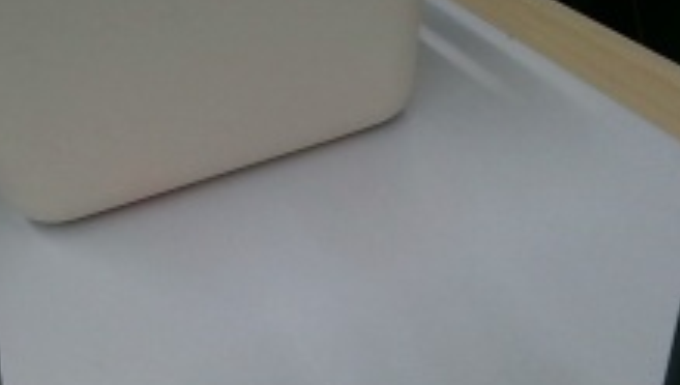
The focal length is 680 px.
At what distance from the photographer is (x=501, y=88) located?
44.4cm

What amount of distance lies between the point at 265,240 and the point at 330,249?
0.110 ft

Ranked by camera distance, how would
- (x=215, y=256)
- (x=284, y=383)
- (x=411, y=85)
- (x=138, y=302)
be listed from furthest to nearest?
(x=411, y=85) > (x=215, y=256) > (x=138, y=302) > (x=284, y=383)

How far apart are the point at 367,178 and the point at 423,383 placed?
0.137m

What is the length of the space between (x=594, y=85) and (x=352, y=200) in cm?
21.7

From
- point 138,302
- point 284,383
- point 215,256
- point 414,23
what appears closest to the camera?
point 284,383

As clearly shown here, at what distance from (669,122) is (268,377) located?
0.312 m

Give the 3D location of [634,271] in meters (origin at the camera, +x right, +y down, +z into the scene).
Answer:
(0.132, 0.037, 0.319)

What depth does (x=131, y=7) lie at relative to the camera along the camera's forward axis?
0.291m

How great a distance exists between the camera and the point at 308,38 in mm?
345

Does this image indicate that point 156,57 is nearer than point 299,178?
Yes

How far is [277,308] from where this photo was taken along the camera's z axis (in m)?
0.303

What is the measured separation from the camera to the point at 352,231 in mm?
343

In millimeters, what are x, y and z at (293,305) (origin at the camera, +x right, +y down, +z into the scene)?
(-22, 52, 304)

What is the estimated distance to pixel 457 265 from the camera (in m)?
0.324

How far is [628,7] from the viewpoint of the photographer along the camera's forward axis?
145.6cm

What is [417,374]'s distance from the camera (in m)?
0.274

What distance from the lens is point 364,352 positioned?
0.283 meters

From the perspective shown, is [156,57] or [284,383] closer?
[284,383]

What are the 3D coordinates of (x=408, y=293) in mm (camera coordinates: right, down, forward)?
(30, 46, 310)

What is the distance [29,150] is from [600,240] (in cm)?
27.5

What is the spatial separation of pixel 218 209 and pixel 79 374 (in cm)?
11.9

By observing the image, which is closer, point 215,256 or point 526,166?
point 215,256
